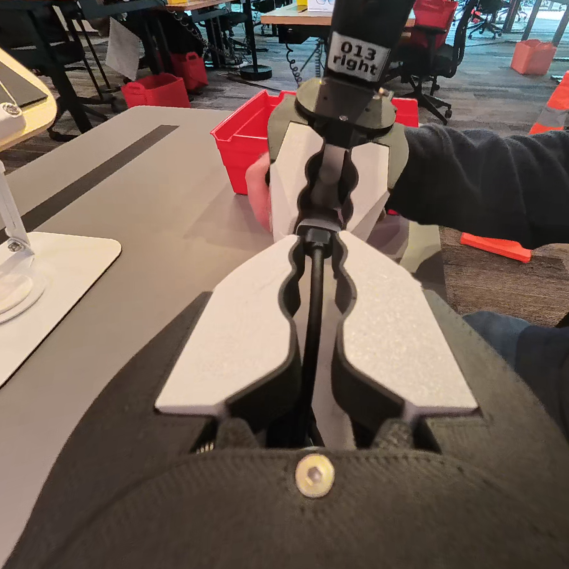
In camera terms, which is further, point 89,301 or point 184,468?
point 89,301

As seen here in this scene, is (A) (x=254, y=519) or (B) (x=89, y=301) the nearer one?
(A) (x=254, y=519)

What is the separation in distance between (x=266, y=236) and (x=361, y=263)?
339 mm

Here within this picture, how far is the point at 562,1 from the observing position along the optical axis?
3332 millimetres

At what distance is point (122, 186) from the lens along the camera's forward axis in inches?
21.82

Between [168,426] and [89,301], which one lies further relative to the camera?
[89,301]

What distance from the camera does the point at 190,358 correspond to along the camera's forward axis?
0.077 metres

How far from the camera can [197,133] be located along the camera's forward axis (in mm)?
694

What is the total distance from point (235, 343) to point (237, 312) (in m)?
0.011

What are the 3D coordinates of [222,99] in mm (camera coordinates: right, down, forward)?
(-600, -1823, 2985)

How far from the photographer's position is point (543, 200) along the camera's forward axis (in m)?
0.276

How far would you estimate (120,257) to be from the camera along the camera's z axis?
429 millimetres

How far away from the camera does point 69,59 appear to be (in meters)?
2.201

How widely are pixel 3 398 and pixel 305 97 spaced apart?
0.363 metres

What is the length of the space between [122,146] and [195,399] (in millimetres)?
746

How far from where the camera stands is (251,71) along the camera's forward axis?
340.5 centimetres

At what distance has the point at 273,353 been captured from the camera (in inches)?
2.99

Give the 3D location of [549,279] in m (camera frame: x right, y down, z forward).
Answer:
(1.127, -0.023, 1.195)

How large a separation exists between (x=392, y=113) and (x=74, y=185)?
22.43 inches

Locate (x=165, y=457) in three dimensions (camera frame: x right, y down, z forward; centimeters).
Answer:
(-2.1, 3.0, 6.0)

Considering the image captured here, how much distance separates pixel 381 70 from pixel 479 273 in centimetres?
131.2
